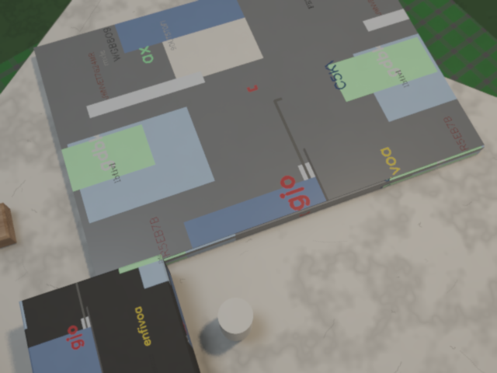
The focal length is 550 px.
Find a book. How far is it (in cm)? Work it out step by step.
Location: (242, 119)
Edge pixels: (66, 166), (433, 60)
Size in the image = sqrt((433 - 66)^2 + (166 - 60)^2) = 382 px
Actual size: about 23.6 cm
Depth = focal length * actual size / size in the image = 550 * 23.6 / 382 = 34.0 cm
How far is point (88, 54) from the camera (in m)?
0.350
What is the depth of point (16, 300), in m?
0.301
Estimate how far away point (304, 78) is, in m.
0.345
